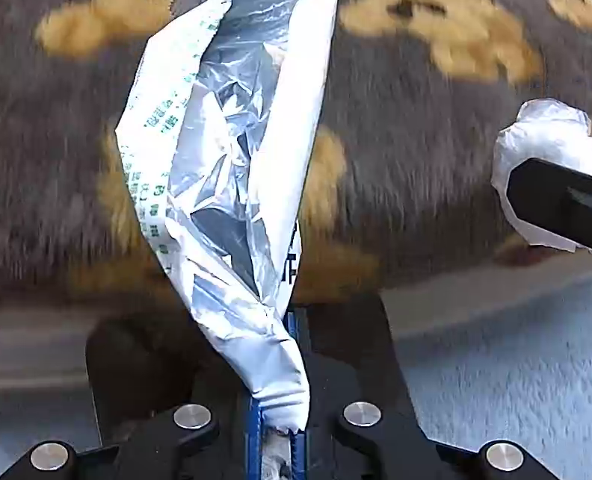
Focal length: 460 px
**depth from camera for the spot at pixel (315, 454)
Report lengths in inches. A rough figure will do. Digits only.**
3

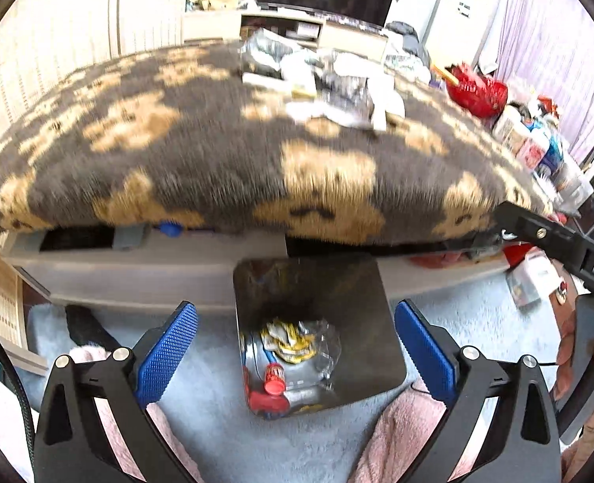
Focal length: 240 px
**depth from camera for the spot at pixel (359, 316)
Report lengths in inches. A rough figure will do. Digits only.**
14

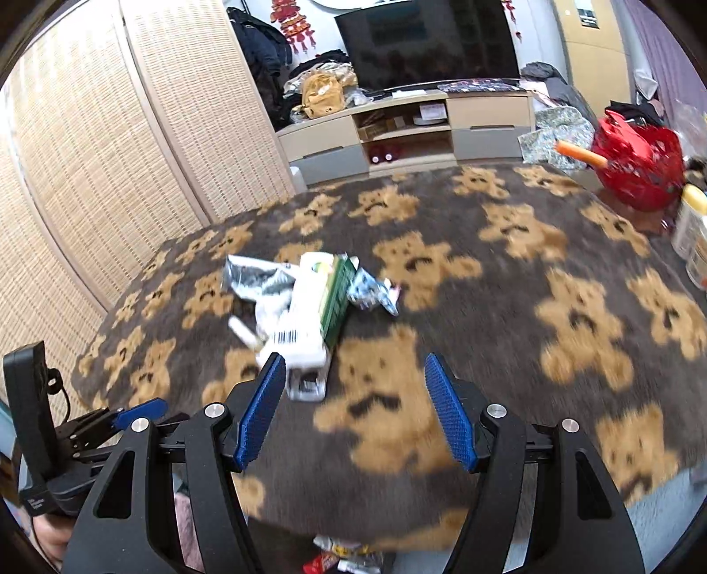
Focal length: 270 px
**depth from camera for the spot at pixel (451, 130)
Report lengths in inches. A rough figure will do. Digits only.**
47

